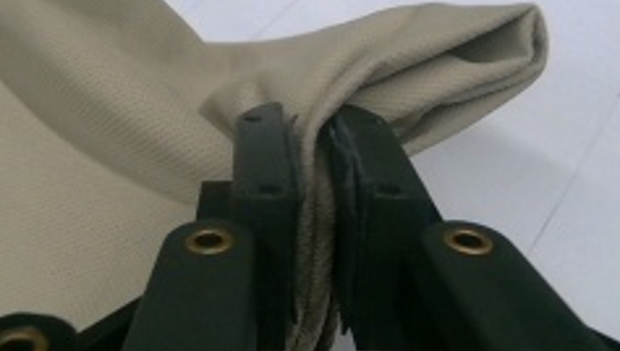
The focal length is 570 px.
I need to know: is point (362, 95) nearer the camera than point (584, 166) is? yes
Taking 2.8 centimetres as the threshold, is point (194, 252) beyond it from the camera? yes
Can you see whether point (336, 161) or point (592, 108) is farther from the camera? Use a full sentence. Of point (336, 161) and point (592, 108), the one sitting further away is point (592, 108).
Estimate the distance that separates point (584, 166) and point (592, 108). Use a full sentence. The estimated distance from point (592, 108) to point (584, 166) is 2.7 centimetres.
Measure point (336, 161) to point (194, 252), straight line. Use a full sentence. Taking depth into account, point (336, 161) and point (194, 252) are 3.4 centimetres apart.
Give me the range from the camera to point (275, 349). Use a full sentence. In this image, the depth of point (275, 349) is roughly 8.0 centimetres.
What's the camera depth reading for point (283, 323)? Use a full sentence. Point (283, 323) is at a depth of 7.9 centimetres.
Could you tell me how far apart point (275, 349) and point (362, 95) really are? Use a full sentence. The Euclidean distance from point (275, 349) to point (362, 95) measures 5.3 centimetres.
